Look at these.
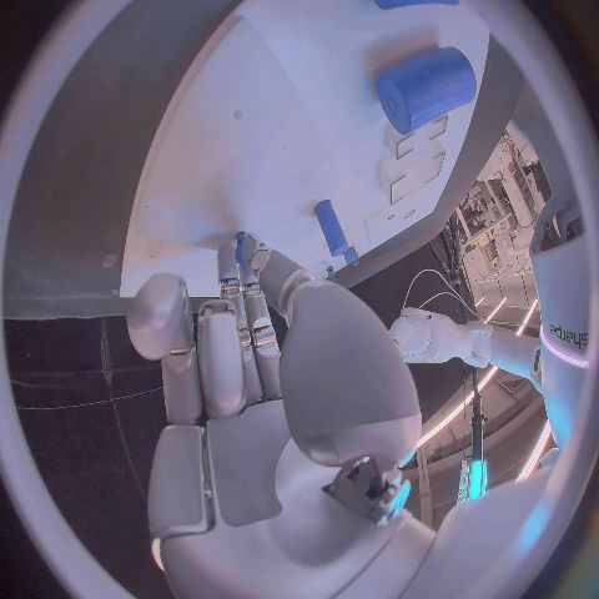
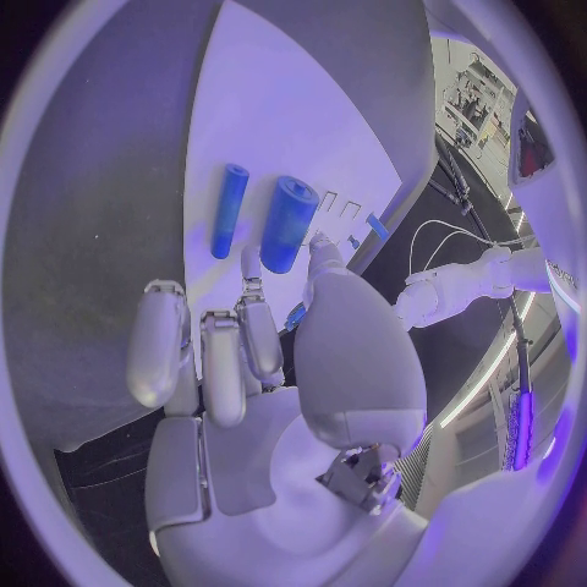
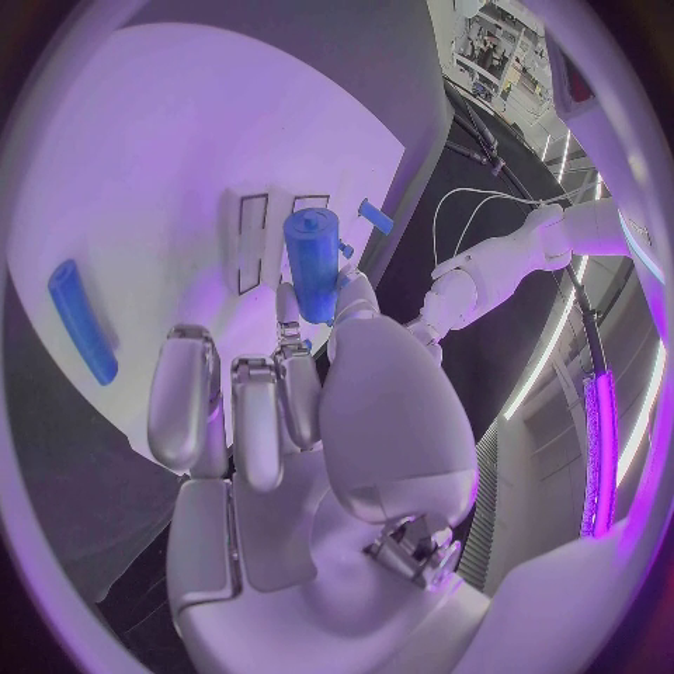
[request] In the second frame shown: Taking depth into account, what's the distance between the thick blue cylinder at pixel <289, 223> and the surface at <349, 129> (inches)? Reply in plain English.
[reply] Looks like 4 inches.
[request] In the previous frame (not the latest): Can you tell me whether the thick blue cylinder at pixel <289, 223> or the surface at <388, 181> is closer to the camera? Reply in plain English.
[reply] Looks like the thick blue cylinder at pixel <289, 223>.
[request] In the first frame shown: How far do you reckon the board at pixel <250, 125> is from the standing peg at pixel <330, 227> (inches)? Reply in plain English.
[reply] The distance is about 3 inches.
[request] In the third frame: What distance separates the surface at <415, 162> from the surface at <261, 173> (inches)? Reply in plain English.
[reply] It comes to 15 inches.
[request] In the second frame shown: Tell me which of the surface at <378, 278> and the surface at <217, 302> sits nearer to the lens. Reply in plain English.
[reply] The surface at <217, 302> sits closer.
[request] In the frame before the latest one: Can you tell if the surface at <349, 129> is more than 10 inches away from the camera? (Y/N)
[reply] N
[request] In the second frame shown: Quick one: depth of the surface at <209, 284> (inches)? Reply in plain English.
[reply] Somewhere near 5 inches.
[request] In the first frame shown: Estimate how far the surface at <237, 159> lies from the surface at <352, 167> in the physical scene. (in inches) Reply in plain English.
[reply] My estimate is 4 inches.
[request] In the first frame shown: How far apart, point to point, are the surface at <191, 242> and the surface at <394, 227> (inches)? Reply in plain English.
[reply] approx 13 inches
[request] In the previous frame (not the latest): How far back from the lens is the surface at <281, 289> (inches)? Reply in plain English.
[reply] Its depth is about 10 inches.
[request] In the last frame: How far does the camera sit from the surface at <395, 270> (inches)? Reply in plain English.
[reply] Maybe 29 inches.
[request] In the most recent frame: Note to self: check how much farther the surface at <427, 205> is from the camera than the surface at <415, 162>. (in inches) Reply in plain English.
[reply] Roughly 11 inches.
